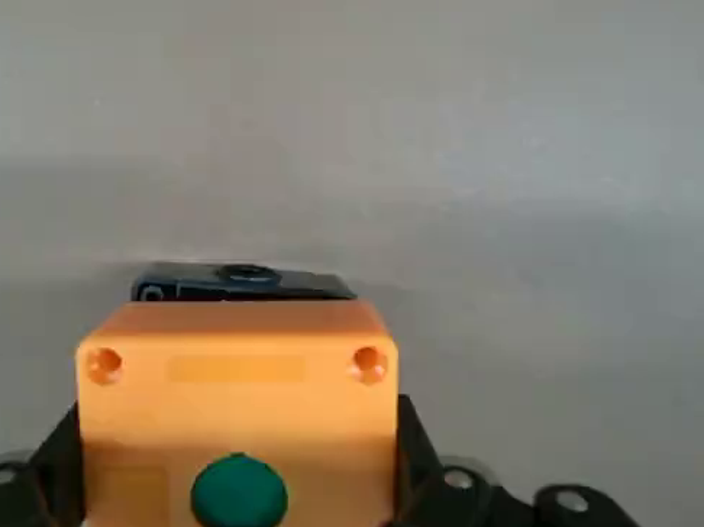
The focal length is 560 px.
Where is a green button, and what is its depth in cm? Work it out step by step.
Location: (239, 494)
Edges: (198, 477), (281, 519)
Size in pixels = sqrt((281 - 198)^2 + (519 - 477)^2) = 93 px
True size: about 2.1 cm
Distance from the camera = focal length * true size / size in pixels = 560 * 2.1 / 93 = 12.6 cm
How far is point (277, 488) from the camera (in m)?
0.12
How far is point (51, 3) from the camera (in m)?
0.19
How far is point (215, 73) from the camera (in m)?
0.19
